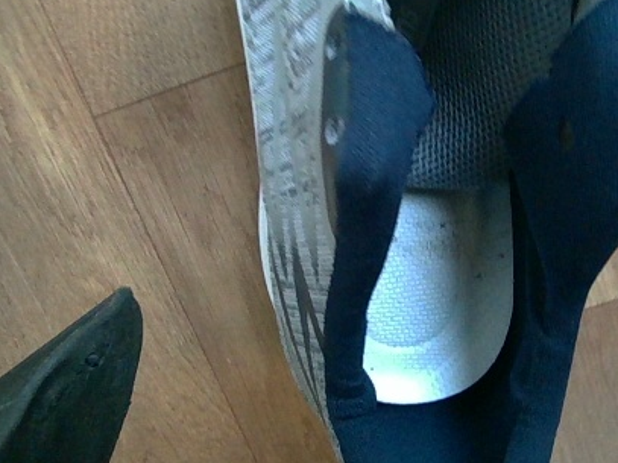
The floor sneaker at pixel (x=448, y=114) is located 66 mm from the end effector's fingertips.
